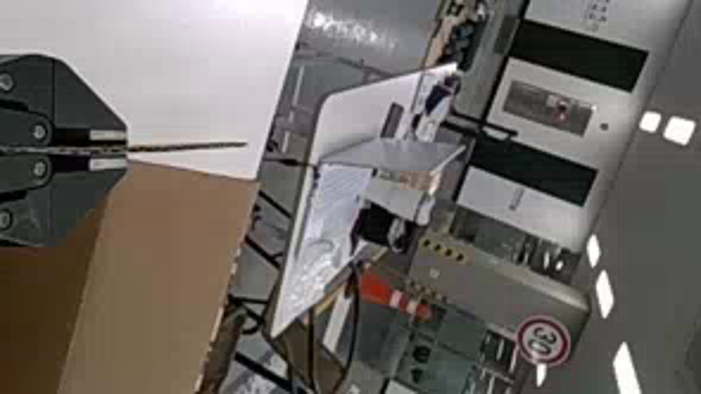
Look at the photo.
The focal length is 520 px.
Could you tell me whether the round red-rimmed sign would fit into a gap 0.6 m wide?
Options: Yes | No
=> Yes
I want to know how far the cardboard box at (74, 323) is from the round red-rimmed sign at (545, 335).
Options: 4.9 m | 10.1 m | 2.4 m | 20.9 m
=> 4.9 m
